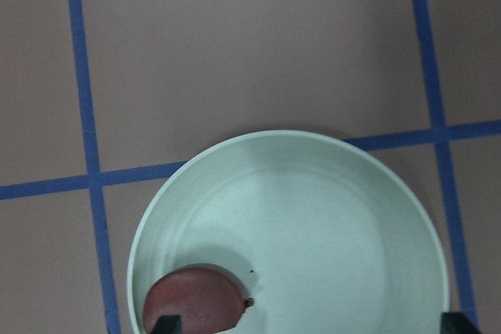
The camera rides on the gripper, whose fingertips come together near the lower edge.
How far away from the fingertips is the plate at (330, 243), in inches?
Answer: About 4.8 inches from the plate.
